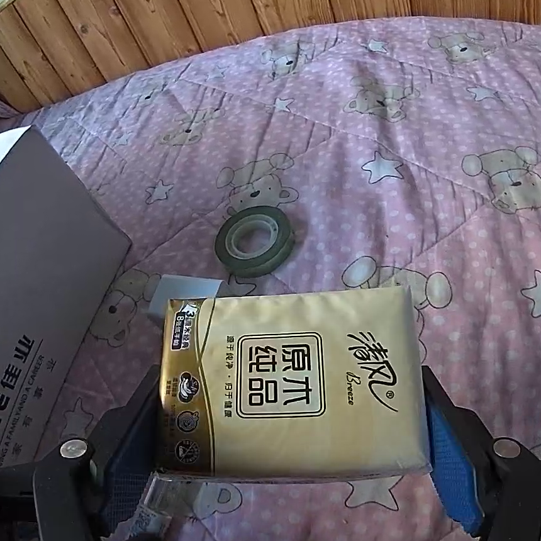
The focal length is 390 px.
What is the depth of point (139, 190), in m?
0.310
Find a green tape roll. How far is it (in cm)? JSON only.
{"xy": [246, 263], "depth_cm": 22.4}
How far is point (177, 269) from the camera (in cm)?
24.7
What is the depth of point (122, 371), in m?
0.215
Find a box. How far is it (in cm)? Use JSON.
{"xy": [5, 306], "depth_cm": 17.2}
